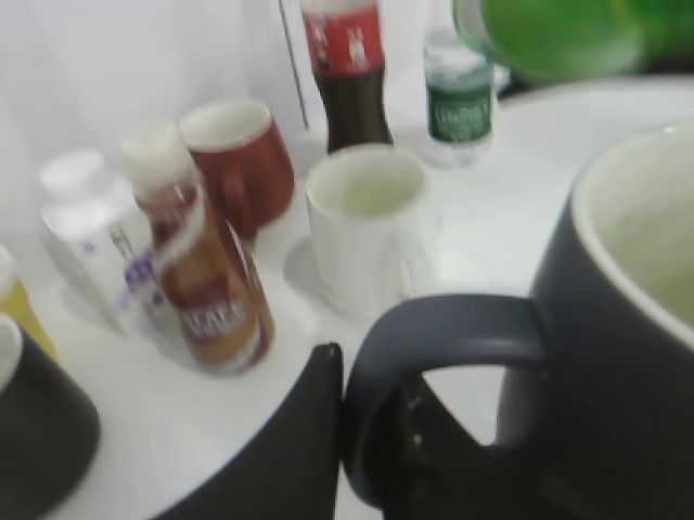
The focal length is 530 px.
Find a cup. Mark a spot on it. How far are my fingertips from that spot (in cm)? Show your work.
Where the fingertips would meet: pixel (359, 399), depth ≈ 12.0 cm
Cup: pixel (252, 197), depth ≈ 43.5 cm
Forward = object depth - fingertip depth = 43.5 - 12.0 = 31.5 cm
Right of the fingertips ≈ -8.0 cm
Down from the fingertips ≈ -7.2 cm
Total distance = √(forward² + right² + down²) = √(31.5² + (-8.0)² + (-7.2)²) = 33.3 cm
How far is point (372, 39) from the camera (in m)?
0.406
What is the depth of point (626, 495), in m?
0.082
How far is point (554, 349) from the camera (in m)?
0.085
